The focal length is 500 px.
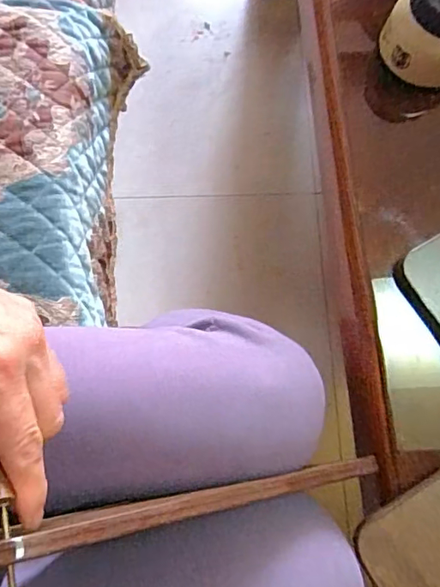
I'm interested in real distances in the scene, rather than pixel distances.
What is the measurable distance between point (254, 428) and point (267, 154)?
708mm

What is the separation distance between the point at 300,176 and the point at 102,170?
42.9cm

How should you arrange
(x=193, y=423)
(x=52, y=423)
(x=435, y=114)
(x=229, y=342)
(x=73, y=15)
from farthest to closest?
(x=73, y=15) > (x=435, y=114) > (x=229, y=342) > (x=193, y=423) > (x=52, y=423)

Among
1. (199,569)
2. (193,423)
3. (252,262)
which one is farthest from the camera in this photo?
(252,262)

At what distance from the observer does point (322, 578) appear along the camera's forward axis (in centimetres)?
31.3

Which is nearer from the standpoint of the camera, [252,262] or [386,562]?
[386,562]

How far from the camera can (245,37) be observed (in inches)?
40.68

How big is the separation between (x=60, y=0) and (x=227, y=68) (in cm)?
50.1

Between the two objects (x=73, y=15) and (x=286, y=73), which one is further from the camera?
(x=286, y=73)

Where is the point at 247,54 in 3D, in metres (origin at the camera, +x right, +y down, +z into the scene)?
(0.053, -0.487, 1.027)

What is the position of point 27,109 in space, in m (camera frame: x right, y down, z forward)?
(-0.202, -0.193, 0.514)

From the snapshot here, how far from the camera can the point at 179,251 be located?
2.961 feet

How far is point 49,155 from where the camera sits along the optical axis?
1.646ft

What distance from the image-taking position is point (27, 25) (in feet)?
1.786

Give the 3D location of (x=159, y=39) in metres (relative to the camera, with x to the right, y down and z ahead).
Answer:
(-0.123, -0.512, 1.005)

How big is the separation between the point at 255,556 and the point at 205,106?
0.865m

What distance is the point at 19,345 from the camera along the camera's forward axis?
8.99 inches

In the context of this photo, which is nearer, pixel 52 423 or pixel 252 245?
pixel 52 423

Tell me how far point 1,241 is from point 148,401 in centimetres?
24.6

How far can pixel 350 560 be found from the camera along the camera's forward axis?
333 mm

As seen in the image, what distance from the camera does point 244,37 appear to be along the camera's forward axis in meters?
1.036

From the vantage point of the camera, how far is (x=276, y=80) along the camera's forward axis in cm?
100.6

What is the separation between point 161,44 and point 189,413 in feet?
2.914
